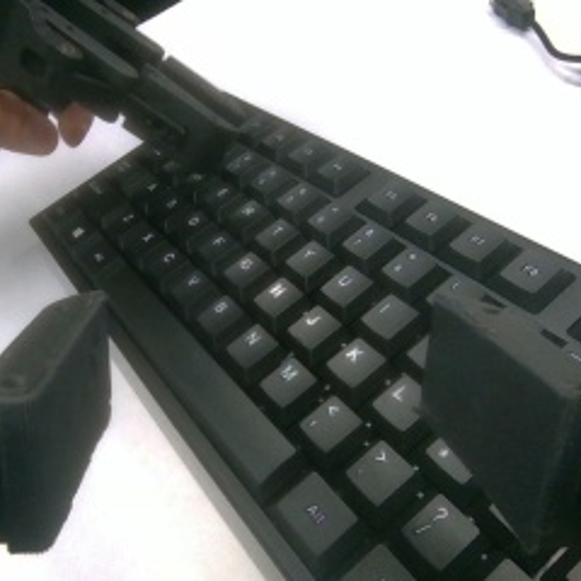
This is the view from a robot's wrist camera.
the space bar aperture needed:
1.7 centimeters
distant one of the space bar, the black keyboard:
the black keyboard
